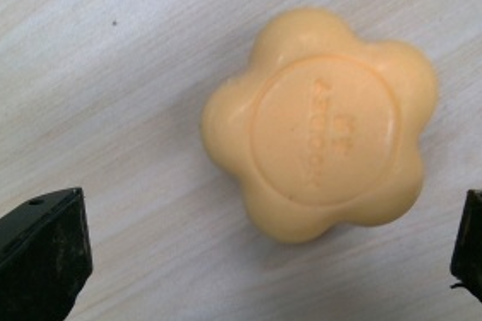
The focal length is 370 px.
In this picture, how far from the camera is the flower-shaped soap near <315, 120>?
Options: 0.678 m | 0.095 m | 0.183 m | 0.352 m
0.095 m
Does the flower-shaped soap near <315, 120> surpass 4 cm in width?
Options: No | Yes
Yes
